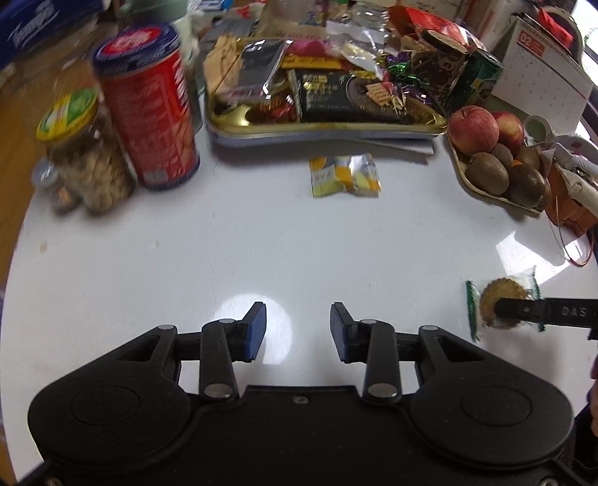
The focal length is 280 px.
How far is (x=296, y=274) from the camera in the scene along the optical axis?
0.242 metres

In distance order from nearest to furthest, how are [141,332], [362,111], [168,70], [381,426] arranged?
1. [381,426]
2. [168,70]
3. [141,332]
4. [362,111]

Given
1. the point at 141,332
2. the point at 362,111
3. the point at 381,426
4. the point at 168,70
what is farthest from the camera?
the point at 362,111

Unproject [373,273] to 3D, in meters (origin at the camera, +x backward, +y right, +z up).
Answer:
(-0.252, 0.066, -0.028)

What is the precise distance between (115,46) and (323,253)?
0.255 metres

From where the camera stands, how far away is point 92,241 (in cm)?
22.8

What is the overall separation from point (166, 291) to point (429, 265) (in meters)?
0.252

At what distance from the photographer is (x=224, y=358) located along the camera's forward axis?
0.071 meters

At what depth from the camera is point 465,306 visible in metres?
0.247

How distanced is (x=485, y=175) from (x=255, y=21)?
46.3 centimetres

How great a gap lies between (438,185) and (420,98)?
0.117 m

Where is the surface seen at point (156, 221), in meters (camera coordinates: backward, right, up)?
(-0.248, -0.143, 0.021)

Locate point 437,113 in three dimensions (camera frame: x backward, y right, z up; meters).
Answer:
(-0.305, 0.179, 0.171)

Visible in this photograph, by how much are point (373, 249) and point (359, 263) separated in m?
0.022

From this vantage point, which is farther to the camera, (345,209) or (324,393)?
(345,209)

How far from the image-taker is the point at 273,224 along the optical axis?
0.263 metres

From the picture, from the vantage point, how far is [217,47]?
0.800 ft

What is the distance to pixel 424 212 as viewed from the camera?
0.963 ft

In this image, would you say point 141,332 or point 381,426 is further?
point 141,332

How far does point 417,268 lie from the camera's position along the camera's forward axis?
0.260 metres

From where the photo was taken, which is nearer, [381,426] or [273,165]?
[381,426]

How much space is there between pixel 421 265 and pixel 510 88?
37.2 centimetres

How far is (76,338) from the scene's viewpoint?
0.603ft
